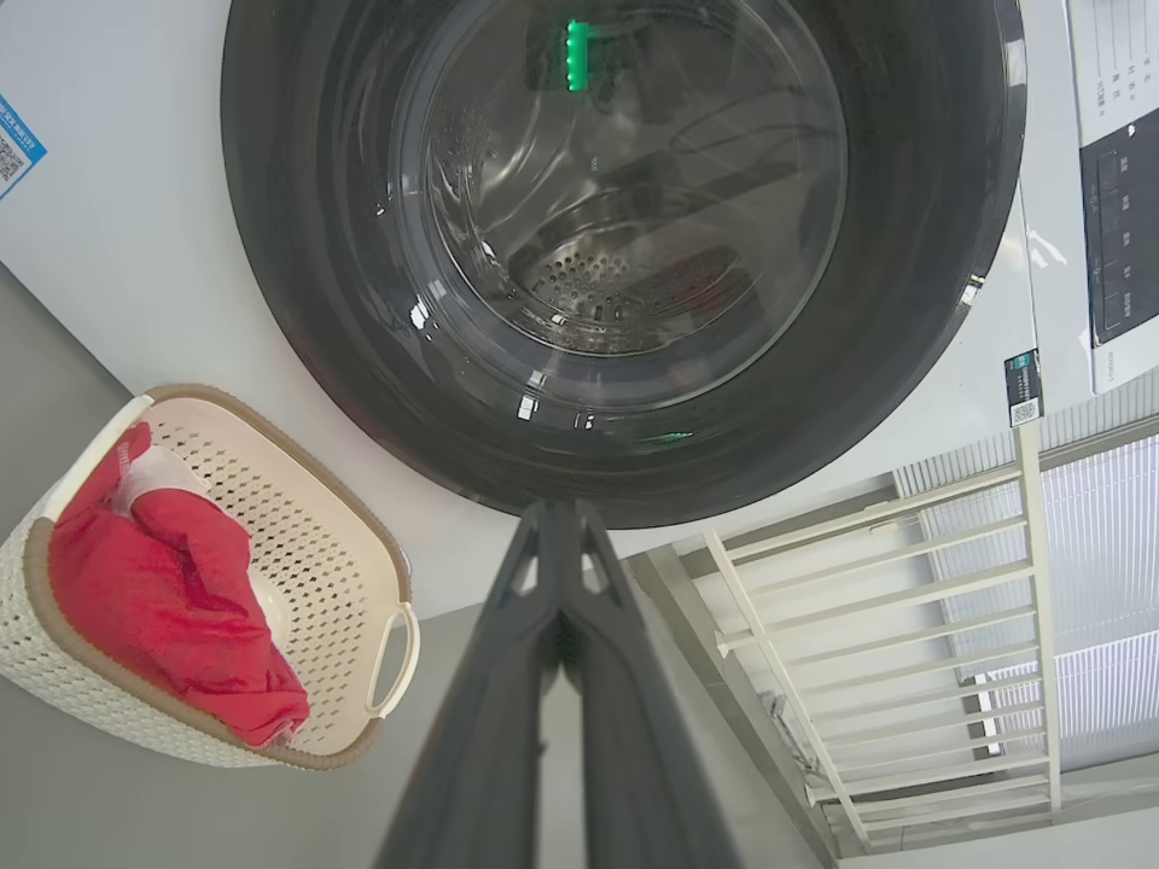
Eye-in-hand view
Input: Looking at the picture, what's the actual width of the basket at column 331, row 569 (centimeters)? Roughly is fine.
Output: about 31 cm
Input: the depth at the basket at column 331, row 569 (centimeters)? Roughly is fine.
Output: about 59 cm
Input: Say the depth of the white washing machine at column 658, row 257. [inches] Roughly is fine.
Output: about 18 in
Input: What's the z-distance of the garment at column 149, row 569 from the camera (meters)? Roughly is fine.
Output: about 0.44 m
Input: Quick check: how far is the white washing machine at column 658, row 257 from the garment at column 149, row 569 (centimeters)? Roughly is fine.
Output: about 46 cm
